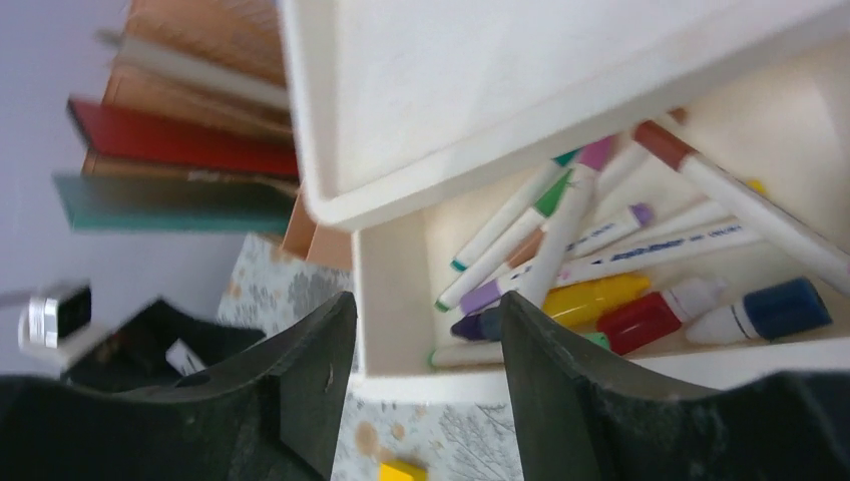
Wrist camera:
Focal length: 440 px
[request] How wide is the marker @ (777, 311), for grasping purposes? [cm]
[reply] Around 1.8 cm, I'd say.
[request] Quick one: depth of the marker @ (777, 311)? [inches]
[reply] Maybe 6.7 in.
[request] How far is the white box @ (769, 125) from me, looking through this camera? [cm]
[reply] The camera is 19.6 cm from the white box @ (769, 125).
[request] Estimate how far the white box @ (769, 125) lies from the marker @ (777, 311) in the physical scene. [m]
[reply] I get 0.087 m.
